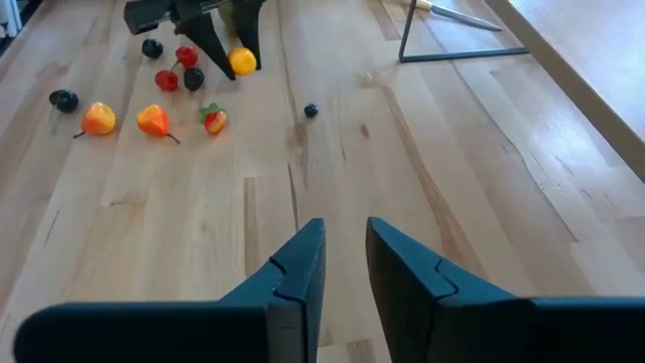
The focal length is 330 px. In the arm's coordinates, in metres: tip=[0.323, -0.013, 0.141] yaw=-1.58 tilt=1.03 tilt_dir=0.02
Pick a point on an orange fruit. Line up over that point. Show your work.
Orange fruit: pixel (243, 61)
Spot straight below the gripper: (346, 341)
Error right in the picture ≈ -0.102 m
Error up in the picture ≈ 0.279 m
Picture right, in the arm's axes = (cos(yaw), sin(yaw)) = (cos(-1.58), sin(-1.58)) = (-0.009, -1.000)
Picture up, in the arm's axes = (-sin(yaw), cos(yaw)) = (1.000, -0.009)
Move = error right · picture right + error up · picture up = -0.102 · (-0.009, -1.000) + 0.279 · (1.000, -0.009) = (0.280, 0.099) m
Target = tip + move = (0.323, -0.013) + (0.280, 0.099) = (0.603, 0.086) m
Distance to move = √(0.280² + 0.099²) = 0.297 m
Already lined up (within 0.02 m)? 0.297 ≥ 0.02, so no
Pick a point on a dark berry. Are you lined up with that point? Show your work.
Dark berry: pixel (151, 46)
Spot straight below the gripper: (346, 341)
Error right in the picture ≈ -0.231 m
Error up in the picture ≈ 0.338 m
Picture right, in the arm's axes = (cos(yaw), sin(yaw)) = (cos(-1.58), sin(-1.58)) = (-0.009, -1.000)
Picture up, in the arm's axes = (-sin(yaw), cos(yaw)) = (1.000, -0.009)
Move = error right · picture right + error up · picture up = -0.231 · (-0.009, -1.000) + 0.338 · (1.000, -0.009) = (0.340, 0.228) m
Target = tip + move = (0.323, -0.013) + (0.340, 0.228) = (0.663, 0.215) m
Distance to move = √(0.340² + 0.228²) = 0.409 m
Lined up (within 0.02 m)? 0.409 ≥ 0.02, so no
